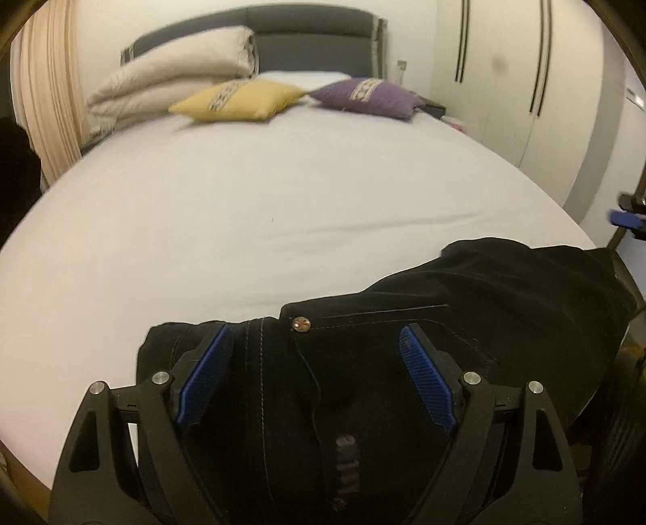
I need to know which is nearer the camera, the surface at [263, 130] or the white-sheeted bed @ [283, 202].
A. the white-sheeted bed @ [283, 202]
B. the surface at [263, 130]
A
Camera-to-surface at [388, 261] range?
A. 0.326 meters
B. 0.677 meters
A
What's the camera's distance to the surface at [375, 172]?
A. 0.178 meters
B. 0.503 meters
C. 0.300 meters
B
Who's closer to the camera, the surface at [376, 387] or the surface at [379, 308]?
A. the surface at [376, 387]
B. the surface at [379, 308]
A
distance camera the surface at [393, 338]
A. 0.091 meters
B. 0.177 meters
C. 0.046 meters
B
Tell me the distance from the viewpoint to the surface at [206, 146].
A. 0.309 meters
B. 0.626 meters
B
